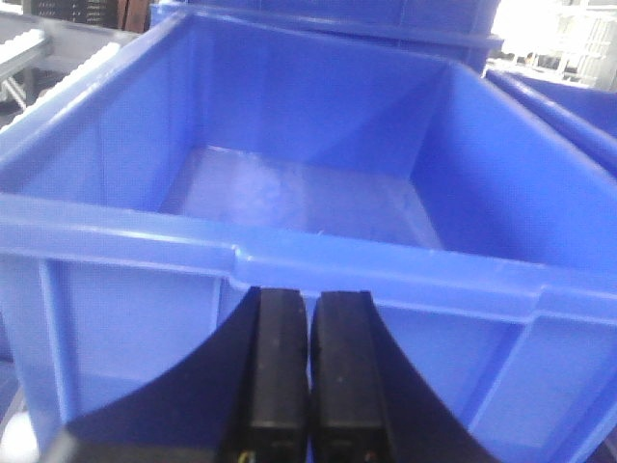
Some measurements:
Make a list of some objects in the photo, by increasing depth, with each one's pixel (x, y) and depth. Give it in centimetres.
1. blue plastic bin: [212, 158]; 61.2 cm
2. blue plastic bin: [472, 50]; 65.8 cm
3. blue plastic bin: [587, 118]; 66.0 cm

